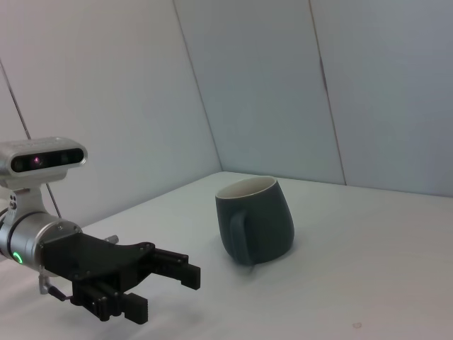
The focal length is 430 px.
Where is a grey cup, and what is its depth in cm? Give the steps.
Pixel: (255, 221)
Edge pixels: (220, 229), (290, 212)
Size in pixels = √((290 - 220)² + (229 - 212)²) = 72 px
Real size ≈ 8.8 cm
Distance = focal length × real size / size in pixels = 430 × 8.8 / 72 = 52.6 cm
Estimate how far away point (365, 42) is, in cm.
56.9
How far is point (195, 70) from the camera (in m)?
0.962
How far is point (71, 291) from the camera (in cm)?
57.0
